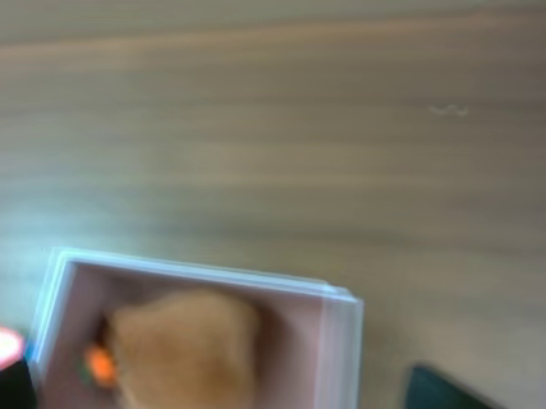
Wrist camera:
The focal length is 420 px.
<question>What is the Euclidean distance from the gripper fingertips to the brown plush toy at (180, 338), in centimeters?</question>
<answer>17.9</answer>
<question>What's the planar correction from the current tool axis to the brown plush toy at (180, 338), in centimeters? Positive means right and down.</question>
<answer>-2.5, 10.5</answer>
